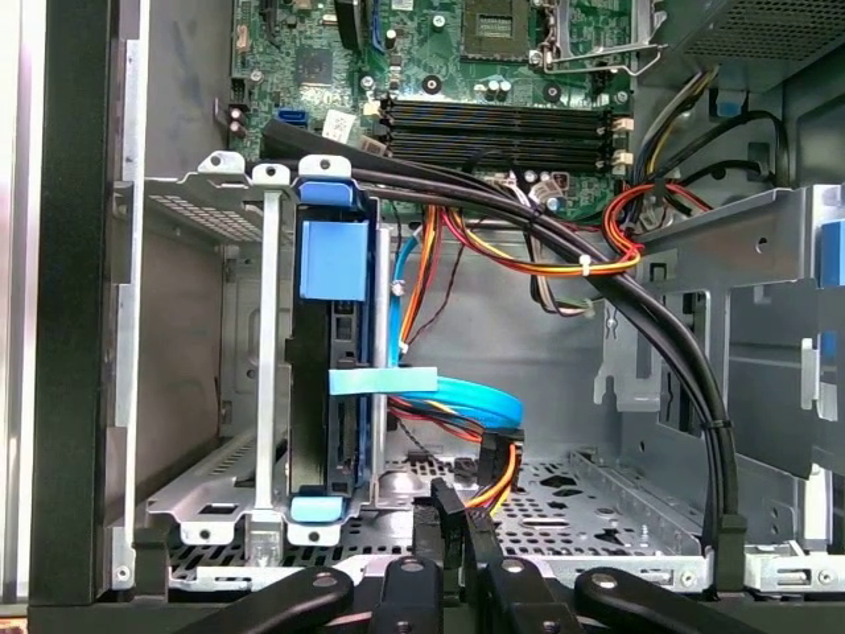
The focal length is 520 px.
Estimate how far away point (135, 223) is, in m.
0.16
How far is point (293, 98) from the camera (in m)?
0.31
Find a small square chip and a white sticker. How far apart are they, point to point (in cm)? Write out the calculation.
Small square chip: pixel (314, 71), depth: about 31.3 cm
White sticker: pixel (338, 122), depth: about 24.6 cm
Difference across the image: about 6.2 cm
Depth difference = 31.3 - 24.6 = 6.7 cm
Straight-line distance = sqrt(difference across the image^2 + depth difference^2) = sqrt(6.2^2 + 6.7^2) = 9.1 cm
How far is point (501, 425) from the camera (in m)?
0.19
